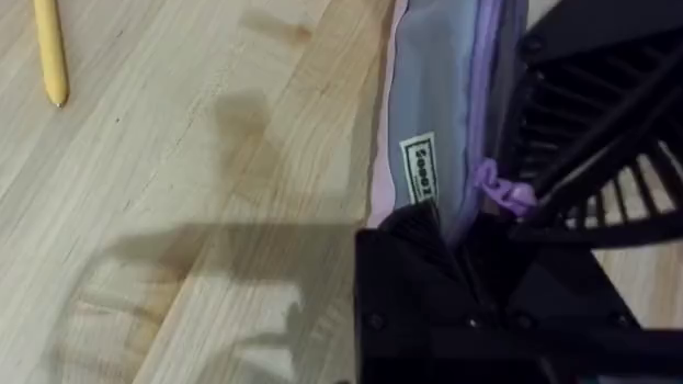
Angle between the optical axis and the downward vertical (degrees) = 17
